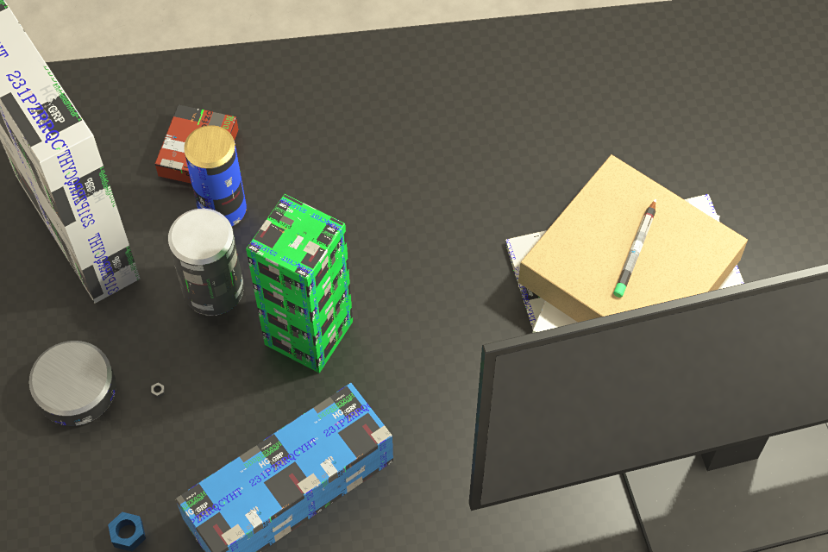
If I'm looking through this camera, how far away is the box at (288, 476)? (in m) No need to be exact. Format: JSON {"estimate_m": 1.5}
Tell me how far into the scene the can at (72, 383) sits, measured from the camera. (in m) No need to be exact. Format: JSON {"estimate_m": 1.6}
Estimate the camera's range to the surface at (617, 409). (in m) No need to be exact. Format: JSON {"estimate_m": 1.4}
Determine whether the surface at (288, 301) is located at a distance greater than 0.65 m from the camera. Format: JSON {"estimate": true}
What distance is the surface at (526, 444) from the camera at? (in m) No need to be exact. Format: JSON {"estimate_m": 1.4}
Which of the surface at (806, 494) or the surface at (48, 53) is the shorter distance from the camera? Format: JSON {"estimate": "surface at (806, 494)"}
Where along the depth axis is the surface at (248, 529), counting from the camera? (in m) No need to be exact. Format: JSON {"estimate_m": 1.5}
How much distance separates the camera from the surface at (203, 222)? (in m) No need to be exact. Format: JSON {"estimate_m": 1.6}
